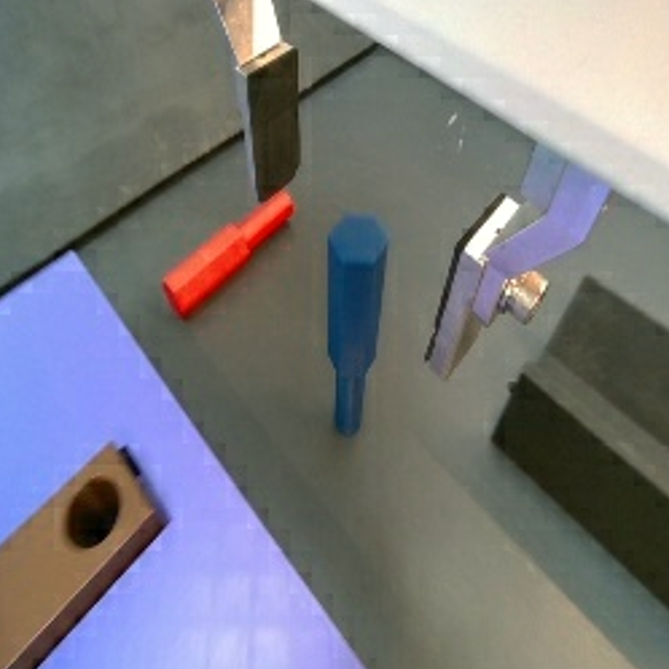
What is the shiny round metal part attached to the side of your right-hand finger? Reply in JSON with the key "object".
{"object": "bolt"}

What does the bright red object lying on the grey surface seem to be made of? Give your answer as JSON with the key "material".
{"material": "plastic"}

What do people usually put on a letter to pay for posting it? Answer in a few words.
A postage stamp

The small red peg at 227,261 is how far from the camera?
The small red peg at 227,261 appears at a camera distance of 0.274m.

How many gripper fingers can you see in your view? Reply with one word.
Two

